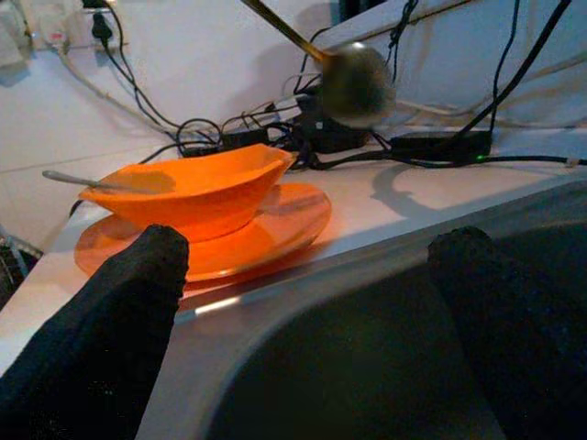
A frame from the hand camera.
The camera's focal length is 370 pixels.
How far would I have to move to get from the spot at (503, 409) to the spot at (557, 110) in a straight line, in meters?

0.44 m

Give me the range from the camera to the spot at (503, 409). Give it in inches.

3 in

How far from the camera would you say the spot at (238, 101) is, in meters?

0.81 m

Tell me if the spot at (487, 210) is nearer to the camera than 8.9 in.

no

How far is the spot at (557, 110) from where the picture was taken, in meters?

0.40 m

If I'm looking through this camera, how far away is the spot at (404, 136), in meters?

0.55 m

